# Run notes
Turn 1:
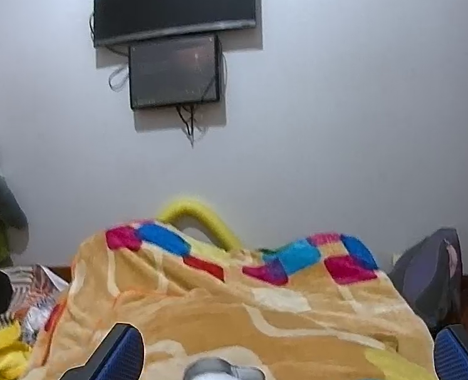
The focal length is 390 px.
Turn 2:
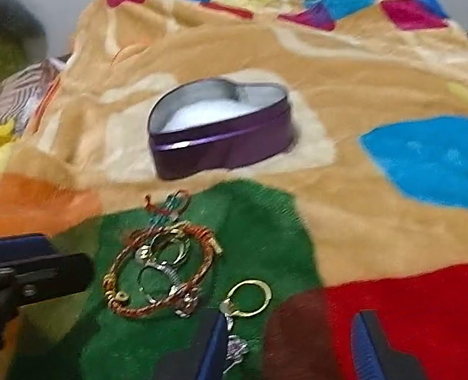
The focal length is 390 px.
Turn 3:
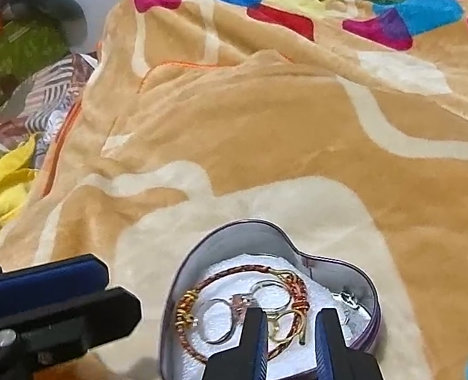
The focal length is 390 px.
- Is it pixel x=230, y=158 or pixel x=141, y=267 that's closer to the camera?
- pixel x=141, y=267
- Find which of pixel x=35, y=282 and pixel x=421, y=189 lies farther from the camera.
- pixel x=421, y=189
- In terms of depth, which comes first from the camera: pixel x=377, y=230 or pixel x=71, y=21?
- pixel x=377, y=230
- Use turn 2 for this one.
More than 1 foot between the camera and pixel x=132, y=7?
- yep
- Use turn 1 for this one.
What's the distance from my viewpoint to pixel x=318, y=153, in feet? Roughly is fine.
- around 5 feet
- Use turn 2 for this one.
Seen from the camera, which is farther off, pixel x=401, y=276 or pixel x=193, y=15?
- pixel x=193, y=15
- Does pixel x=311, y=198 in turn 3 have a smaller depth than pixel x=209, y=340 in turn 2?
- nope
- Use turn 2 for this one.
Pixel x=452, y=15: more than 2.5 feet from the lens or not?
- yep
